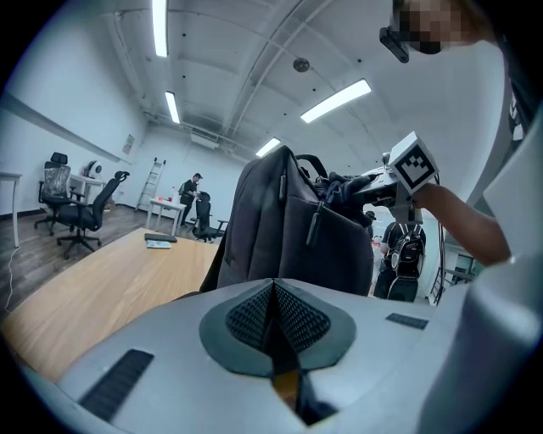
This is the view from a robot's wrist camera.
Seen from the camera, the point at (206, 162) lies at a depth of 4.0 m.
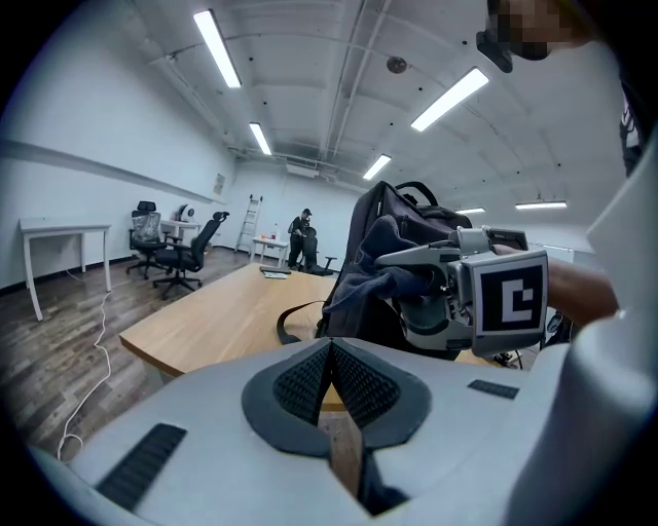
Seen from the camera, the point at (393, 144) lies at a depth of 3.0 m.
